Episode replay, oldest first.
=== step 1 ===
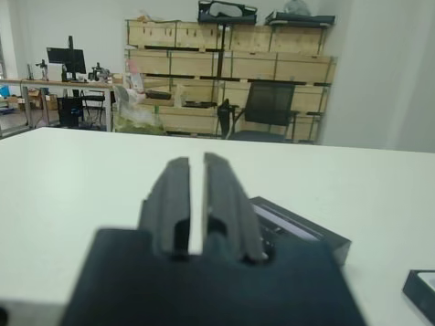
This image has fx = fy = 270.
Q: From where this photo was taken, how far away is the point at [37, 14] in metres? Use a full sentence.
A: The range from the camera to the point at [37, 14] is 3.47 m.
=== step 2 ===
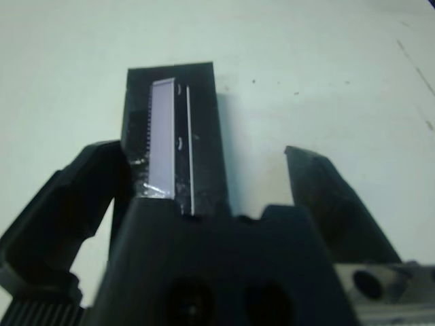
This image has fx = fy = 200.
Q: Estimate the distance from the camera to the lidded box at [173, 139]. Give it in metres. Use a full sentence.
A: Measured from the camera, the lidded box at [173, 139] is 0.11 m away.
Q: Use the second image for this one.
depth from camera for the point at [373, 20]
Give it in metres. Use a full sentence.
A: The depth of the point at [373, 20] is 0.16 m.
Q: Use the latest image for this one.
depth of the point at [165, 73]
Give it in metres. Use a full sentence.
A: Looking through the camera, the point at [165, 73] is about 0.12 m away.
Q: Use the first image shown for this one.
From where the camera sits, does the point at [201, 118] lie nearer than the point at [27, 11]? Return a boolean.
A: true
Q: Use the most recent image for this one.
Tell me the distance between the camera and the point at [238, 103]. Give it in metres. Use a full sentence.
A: The estimated depth of the point at [238, 103] from the camera is 0.14 m.
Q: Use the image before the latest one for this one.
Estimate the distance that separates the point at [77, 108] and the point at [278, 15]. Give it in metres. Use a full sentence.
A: In the real scene, the point at [77, 108] and the point at [278, 15] are separated by 2.60 m, point to point.
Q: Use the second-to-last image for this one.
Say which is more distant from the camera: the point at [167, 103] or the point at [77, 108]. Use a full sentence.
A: When the point at [167, 103] and the point at [77, 108] are compared by camera distance, the farther is the point at [77, 108].
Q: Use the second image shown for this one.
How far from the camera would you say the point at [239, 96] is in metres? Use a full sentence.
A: The estimated depth of the point at [239, 96] from the camera is 0.14 m.
